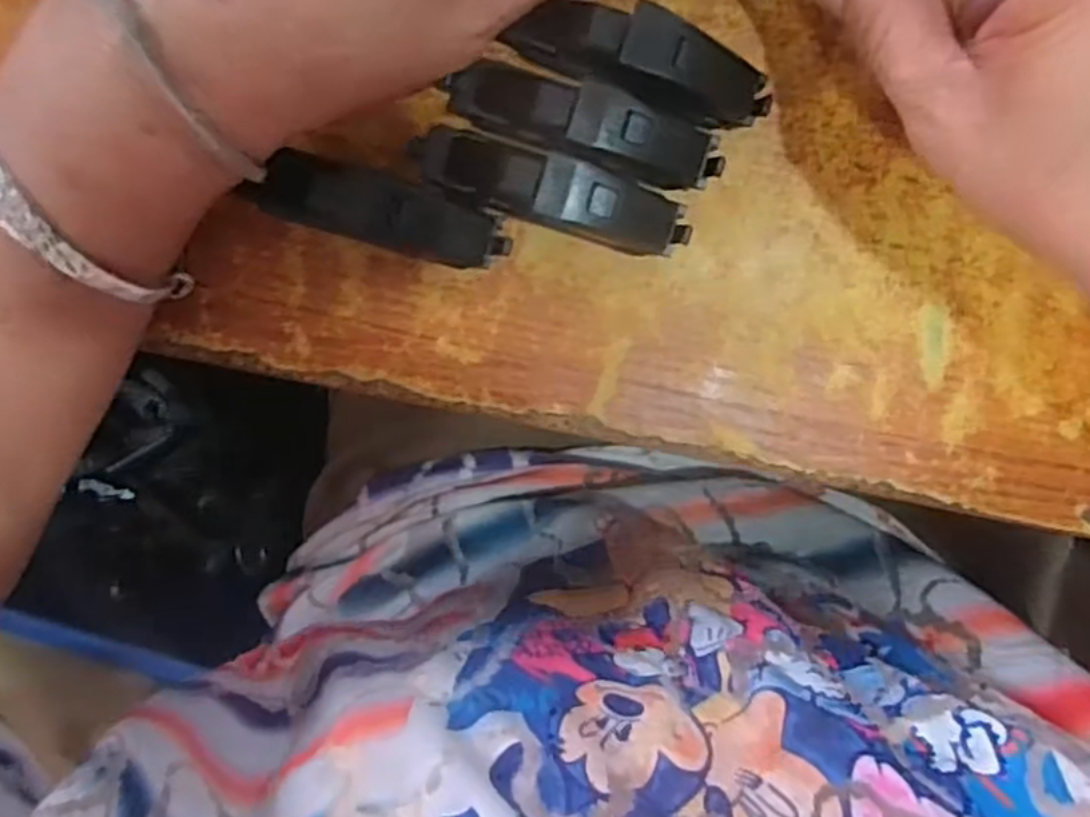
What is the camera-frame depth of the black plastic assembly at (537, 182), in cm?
25.0
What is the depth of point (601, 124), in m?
0.236
